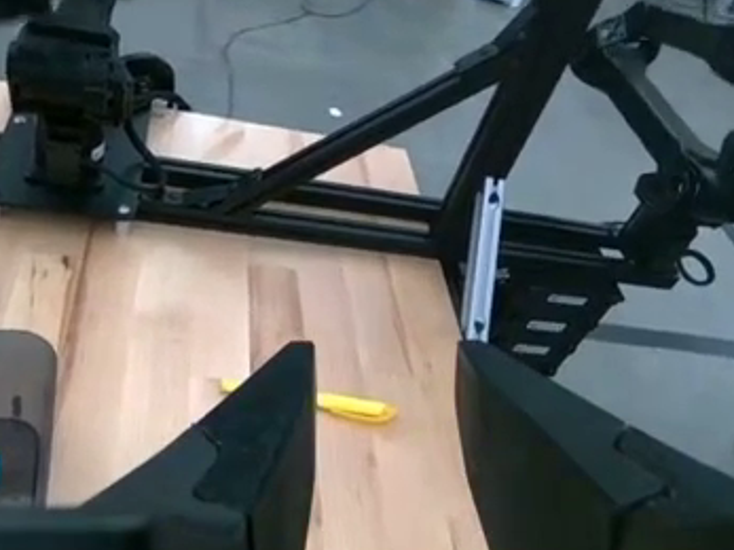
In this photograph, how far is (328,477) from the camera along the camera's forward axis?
48.8 centimetres

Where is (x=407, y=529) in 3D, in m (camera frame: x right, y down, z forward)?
(0.027, 0.176, 0.478)

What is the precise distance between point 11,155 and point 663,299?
212.7 centimetres

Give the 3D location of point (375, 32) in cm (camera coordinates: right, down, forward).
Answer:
(3.5, -109.9, 308.3)

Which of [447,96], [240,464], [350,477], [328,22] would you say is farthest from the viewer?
[328,22]

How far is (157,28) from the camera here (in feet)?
8.38

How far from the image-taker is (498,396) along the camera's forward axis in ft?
0.28

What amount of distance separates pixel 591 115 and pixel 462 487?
116.33 inches

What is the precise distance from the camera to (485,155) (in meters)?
0.62

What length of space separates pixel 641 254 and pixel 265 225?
415 millimetres

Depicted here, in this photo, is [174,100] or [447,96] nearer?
[447,96]

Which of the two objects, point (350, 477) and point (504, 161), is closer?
point (350, 477)

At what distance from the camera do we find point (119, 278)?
21.78 inches

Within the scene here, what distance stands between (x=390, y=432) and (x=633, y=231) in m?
0.40

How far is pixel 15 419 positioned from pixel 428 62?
2.84m

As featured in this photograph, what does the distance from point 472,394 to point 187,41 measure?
2.72 meters

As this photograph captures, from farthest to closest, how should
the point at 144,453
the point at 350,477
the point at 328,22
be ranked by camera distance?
the point at 328,22 > the point at 350,477 > the point at 144,453

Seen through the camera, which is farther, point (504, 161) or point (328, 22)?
point (328, 22)

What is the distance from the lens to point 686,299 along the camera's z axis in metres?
2.31

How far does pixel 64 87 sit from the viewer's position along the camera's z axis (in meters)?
0.49

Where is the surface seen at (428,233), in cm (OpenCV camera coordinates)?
(6.0, -4.2, 69.4)

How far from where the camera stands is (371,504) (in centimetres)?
48.3

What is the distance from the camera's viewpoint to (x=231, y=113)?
232.6 centimetres
